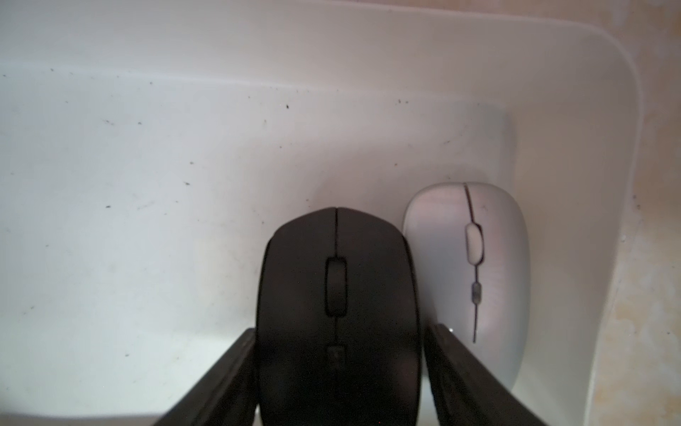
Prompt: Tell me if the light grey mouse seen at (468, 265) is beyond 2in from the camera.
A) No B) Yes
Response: B

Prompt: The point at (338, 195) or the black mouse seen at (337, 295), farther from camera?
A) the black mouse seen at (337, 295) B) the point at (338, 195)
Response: B

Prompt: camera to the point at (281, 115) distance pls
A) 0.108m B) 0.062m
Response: A

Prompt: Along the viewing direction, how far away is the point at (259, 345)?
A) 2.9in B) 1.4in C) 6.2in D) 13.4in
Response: A

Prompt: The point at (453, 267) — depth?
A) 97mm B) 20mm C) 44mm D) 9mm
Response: A

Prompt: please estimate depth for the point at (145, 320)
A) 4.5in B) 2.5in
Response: A

